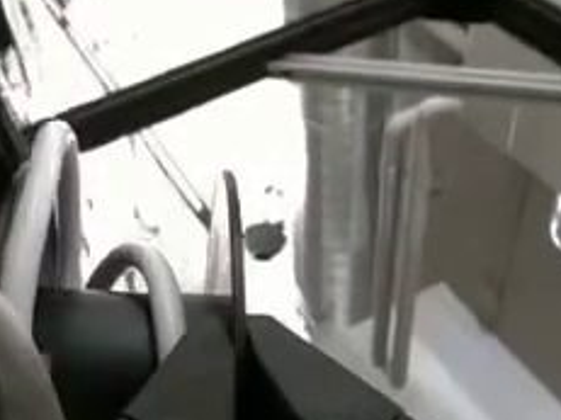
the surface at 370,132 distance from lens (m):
3.37
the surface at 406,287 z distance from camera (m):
3.25
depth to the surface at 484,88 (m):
0.69
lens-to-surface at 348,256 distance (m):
3.75
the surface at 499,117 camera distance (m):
2.22
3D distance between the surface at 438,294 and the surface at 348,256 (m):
0.43
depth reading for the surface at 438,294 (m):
3.71
